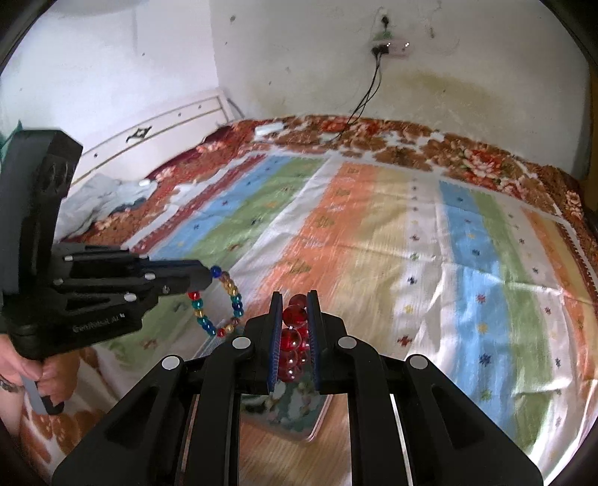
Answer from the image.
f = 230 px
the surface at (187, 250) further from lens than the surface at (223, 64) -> no
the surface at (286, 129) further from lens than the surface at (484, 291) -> yes
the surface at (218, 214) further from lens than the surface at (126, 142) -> no
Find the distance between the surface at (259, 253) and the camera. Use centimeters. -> 42.2 cm
